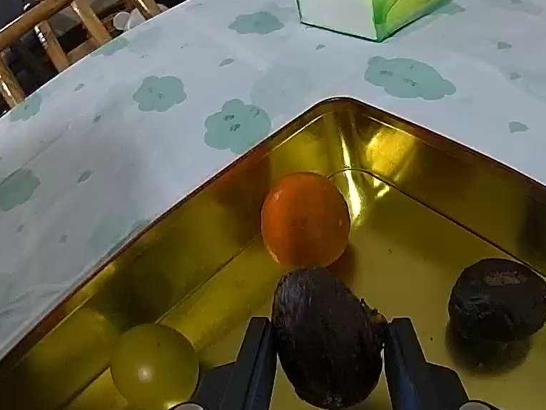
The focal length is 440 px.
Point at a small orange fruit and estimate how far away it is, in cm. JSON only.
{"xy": [305, 218], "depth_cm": 17.4}
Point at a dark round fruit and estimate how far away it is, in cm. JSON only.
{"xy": [499, 302], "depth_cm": 14.4}
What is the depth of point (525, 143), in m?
0.232
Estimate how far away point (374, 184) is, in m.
0.221
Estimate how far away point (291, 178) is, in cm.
18.1
